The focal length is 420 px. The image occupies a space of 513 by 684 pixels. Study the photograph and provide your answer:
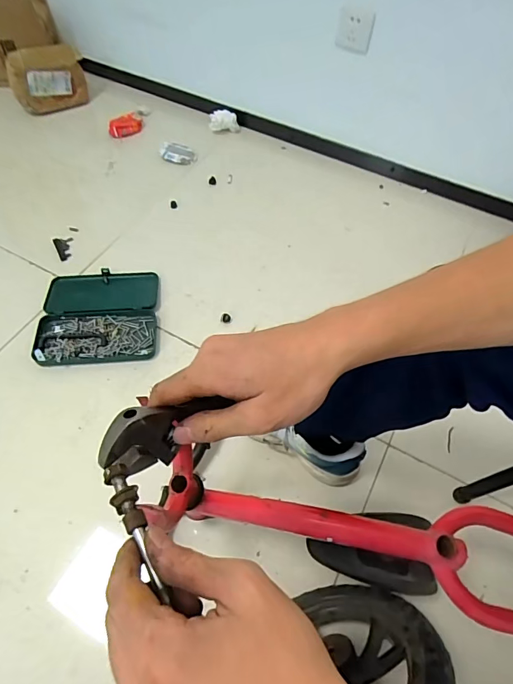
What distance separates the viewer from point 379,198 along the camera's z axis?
3.950ft

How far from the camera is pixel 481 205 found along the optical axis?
1.141 m

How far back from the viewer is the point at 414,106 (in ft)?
3.599

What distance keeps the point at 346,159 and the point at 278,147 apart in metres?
0.209

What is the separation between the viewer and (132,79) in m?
1.320

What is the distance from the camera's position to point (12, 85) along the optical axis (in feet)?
3.908

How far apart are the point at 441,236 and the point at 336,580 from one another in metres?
0.917

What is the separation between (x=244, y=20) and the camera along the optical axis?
0.961 m

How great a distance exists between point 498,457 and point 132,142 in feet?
4.023

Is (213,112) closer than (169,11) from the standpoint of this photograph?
No

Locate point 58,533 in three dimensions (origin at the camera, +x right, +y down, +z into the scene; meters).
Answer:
(-0.330, 0.319, 0.692)

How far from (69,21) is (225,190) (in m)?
0.684

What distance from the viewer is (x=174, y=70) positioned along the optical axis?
127.8 cm

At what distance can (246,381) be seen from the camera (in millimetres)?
251

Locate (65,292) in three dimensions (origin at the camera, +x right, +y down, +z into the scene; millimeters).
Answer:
(-425, -110, 921)

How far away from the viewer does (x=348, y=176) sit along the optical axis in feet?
3.969

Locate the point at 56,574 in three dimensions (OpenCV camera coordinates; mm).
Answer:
(-318, 369, 658)

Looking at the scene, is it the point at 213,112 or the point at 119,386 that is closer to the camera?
the point at 119,386

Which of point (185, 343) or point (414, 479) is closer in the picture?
point (414, 479)

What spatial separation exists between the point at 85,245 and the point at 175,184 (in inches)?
11.75

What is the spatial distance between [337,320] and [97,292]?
78.0 cm

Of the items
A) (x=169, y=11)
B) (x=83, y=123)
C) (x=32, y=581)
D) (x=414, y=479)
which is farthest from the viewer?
(x=83, y=123)

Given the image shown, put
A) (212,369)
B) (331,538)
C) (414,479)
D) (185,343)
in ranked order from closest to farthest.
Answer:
1. (212,369)
2. (331,538)
3. (414,479)
4. (185,343)
